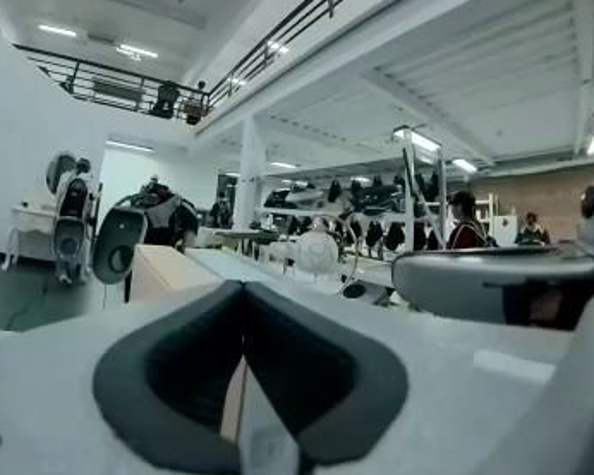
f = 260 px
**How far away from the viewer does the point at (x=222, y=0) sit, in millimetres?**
~4063 mm

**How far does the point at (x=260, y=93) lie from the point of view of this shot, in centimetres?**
~283.7 cm

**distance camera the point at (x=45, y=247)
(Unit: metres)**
~2.375 m

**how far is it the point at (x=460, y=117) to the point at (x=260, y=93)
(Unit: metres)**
~2.916 m

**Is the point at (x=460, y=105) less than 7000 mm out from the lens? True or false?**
true

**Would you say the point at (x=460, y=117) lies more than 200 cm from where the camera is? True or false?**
true

